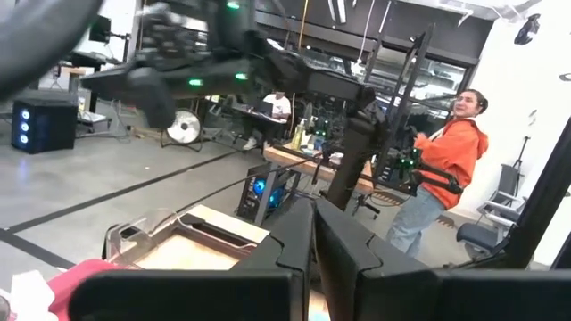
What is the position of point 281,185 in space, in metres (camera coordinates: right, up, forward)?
(-0.052, -0.203, 2.591)

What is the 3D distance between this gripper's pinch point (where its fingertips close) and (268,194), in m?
1.89

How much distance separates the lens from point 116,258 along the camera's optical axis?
54.8 centimetres

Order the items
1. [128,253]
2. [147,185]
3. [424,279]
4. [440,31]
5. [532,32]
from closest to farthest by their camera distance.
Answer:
[424,279]
[128,253]
[147,185]
[532,32]
[440,31]

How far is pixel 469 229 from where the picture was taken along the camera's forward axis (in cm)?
248.3

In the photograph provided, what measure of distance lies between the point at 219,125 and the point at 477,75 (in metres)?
3.86

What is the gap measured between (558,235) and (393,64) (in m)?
2.79

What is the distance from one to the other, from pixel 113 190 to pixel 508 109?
4626 mm

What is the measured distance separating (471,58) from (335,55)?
185.0 cm

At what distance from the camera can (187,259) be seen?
647mm

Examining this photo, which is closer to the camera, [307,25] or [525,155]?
[525,155]

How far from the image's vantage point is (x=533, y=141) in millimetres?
3561

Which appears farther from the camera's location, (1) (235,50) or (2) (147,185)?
(2) (147,185)

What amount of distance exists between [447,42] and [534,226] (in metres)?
4.28

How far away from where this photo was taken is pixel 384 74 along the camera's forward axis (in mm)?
4244

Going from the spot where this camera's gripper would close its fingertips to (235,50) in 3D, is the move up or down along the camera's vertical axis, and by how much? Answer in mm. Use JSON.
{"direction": "up", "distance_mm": 171}

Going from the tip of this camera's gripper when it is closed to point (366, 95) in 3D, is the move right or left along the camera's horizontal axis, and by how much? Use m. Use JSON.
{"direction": "right", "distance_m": 0.143}

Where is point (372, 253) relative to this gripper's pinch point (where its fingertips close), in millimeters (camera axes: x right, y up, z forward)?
(9, -1, -45)

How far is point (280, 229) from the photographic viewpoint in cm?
7.8

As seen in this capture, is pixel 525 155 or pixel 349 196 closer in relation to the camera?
pixel 349 196

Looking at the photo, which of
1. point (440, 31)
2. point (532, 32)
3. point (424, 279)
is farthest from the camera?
point (440, 31)

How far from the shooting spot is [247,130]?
4633 millimetres

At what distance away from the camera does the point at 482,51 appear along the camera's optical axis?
3815 mm

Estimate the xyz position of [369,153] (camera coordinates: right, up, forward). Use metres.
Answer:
(0.174, 0.020, 0.611)

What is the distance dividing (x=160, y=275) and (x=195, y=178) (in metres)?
3.44

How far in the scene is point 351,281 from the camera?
6.5 centimetres

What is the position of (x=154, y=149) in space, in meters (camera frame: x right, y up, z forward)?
(-1.757, 0.184, 3.818)
